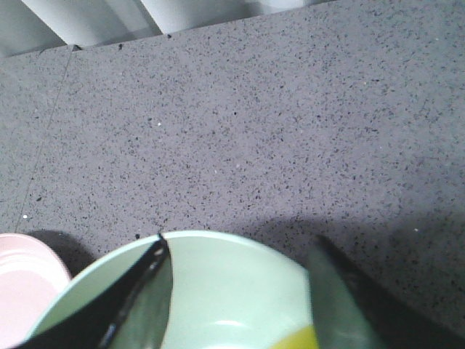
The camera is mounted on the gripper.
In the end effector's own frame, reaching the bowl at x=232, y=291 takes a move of 0.00 m left, 0.08 m down and 0.08 m forward.
